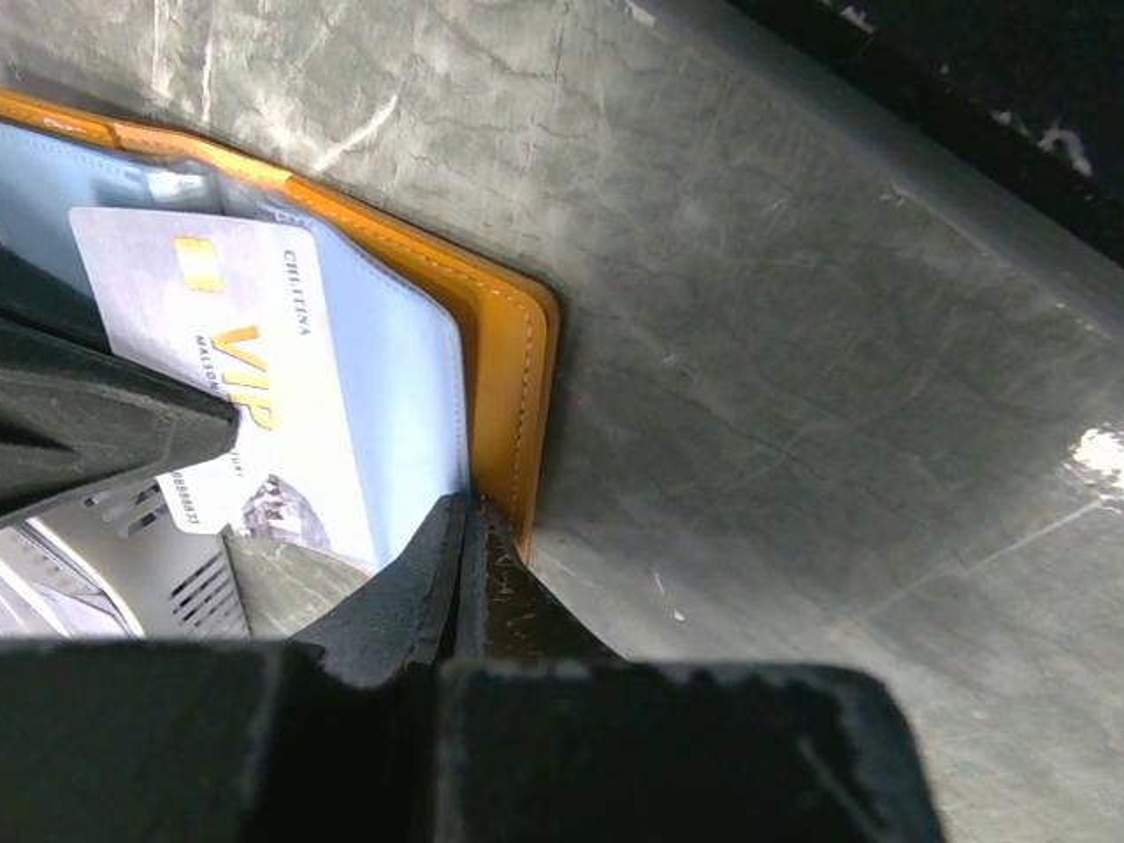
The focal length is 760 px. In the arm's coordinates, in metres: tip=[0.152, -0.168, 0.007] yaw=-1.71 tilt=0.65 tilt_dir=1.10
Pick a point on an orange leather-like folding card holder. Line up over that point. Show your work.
Orange leather-like folding card holder: pixel (504, 308)
Going straight down, the gripper lands at: (488, 501)
Gap right in the image ≈ 0.005 m
Gap up in the image ≈ 0.048 m
Image right, in the arm's axes = (cos(yaw), sin(yaw)) = (cos(-1.71), sin(-1.71)) = (-0.139, -0.990)
Image up, in the arm's axes = (-sin(yaw), cos(yaw)) = (0.990, -0.139)
Move = gap right * image right + gap up * image up = 0.005 * (-0.139, -0.990) + 0.048 * (0.990, -0.139) = (0.047, -0.012) m
New position = tip + move = (0.152, -0.168) + (0.047, -0.012) = (0.199, -0.180) m
Distance to move = sqrt(0.047^2 + (-0.012)^2) = 0.049 m
Lined up before moving (within 0.02 m)? 0.049 >= 0.02, so no
